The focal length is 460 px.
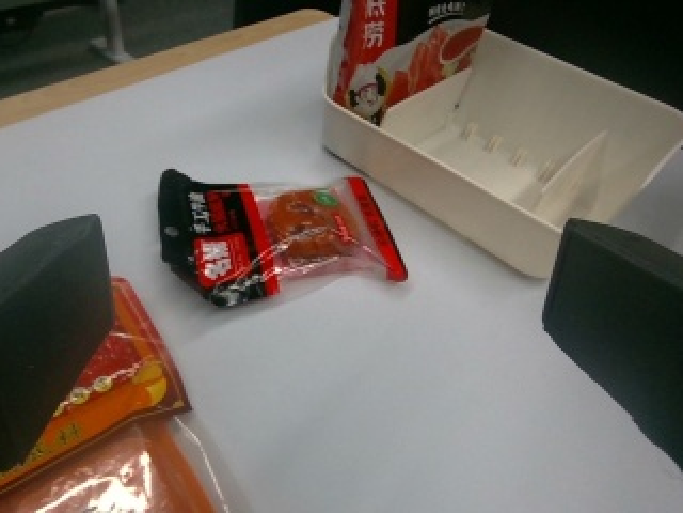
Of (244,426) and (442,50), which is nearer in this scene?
(244,426)

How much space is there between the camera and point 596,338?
70 millimetres

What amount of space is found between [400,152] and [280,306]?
0.468ft

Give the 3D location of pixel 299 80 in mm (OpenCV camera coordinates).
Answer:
(-44, -183, 478)

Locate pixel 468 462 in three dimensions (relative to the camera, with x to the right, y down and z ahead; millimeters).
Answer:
(62, 102, 235)

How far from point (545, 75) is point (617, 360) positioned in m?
0.374

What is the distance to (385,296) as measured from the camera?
0.982ft

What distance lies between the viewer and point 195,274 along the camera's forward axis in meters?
0.263

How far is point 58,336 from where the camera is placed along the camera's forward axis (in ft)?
0.215

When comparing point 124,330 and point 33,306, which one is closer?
point 33,306

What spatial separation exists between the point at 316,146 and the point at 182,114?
0.124 meters

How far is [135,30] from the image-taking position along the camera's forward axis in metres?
1.895

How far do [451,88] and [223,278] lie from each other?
0.881ft

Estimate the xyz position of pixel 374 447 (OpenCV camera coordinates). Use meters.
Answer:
(0.016, 0.094, 0.230)

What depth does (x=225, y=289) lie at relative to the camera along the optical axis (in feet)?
0.856

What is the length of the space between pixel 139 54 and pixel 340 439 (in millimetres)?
1931

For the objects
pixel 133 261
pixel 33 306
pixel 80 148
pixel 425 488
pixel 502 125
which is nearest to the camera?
pixel 33 306

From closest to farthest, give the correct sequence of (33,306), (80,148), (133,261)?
(33,306) → (133,261) → (80,148)

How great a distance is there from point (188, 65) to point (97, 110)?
118mm

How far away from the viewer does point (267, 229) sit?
0.293 metres

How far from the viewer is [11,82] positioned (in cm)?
150.7

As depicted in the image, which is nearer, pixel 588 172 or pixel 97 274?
pixel 97 274

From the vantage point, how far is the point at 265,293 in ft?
0.887
